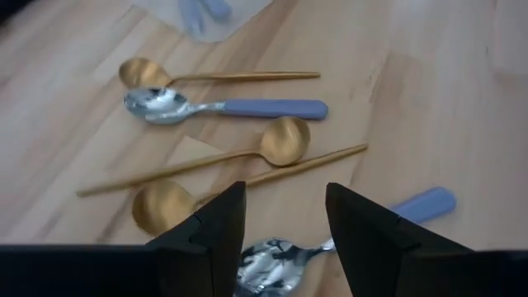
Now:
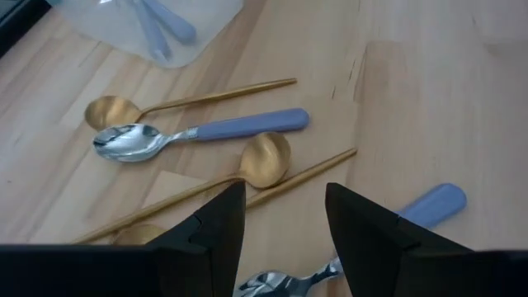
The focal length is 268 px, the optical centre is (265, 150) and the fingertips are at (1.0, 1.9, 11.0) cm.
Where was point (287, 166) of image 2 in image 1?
[304, 150]
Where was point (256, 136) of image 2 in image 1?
[279, 118]
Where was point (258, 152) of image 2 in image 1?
[280, 132]
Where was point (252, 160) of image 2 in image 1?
[273, 139]
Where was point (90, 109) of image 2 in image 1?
[125, 67]
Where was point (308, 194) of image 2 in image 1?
[320, 178]
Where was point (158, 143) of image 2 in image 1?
[186, 110]
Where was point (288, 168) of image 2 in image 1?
[305, 152]
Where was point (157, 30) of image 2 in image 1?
[195, 4]
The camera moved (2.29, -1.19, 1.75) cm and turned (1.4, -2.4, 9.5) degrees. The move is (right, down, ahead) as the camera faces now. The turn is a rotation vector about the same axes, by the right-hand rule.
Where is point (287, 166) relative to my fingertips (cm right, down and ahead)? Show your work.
In image 1: (304, 150)
Lens distortion: small
Without the rotation = (304, 150) rotated by (-1.4, 2.4, -9.5) degrees = (315, 149)
Parallax in x = 315 - 287 = 28 px
Pixels from centre = 315 - 265 = 50 px
Depth = (focal length · move right - pixels from centre · move ahead) / parallax = (268 · 2.29 - 50 · 1.75) / 28 = (613.72 - 87.5) / 28 = 526.22 / 28 = 18.8 cm
Right of the camera = (x - centre x) · depth / focal length = (287 - 265) · 18.8 / 268 = 1.5 cm
Down from the camera = (y - centre y) · depth / focal length = (166 - 150) · 18.8 / 268 = 1.1 cm
Offset = (right, down, depth) - fingertips = (1.5, 1.1, 18.8) - (1.0, 1.9, 11.0) = (0.5, -0.8, 7.8) cm
If I closed now, would that point be between the fingertips? no
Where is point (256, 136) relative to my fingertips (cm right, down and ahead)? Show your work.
In image 1: (279, 118)
Lens distortion: small
Without the rotation = (279, 118) rotated by (-1.4, 2.4, -9.5) degrees = (285, 122)
Parallax in x = 285 - 256 = 29 px
Pixels from centre = 285 - 265 = 20 px
Depth = (focal length · move right - pixels from centre · move ahead) / parallax = (268 · 2.29 - 20 · 1.75) / 29 = (613.72 - 35) / 29 = 578.72 / 29 = 20.0 cm
Right of the camera = (x - centre x) · depth / focal length = (256 - 265) · 20.0 / 268 = -0.7 cm
Down from the camera = (y - centre y) · depth / focal length = (136 - 150) · 20.0 / 268 = -1.0 cm
Offset = (right, down, depth) - fingertips = (-0.7, -1.0, 20.0) - (1.0, 1.9, 11.0) = (-1.7, -2.9, 9.0) cm
If I closed now, would that point be between the fingertips? no
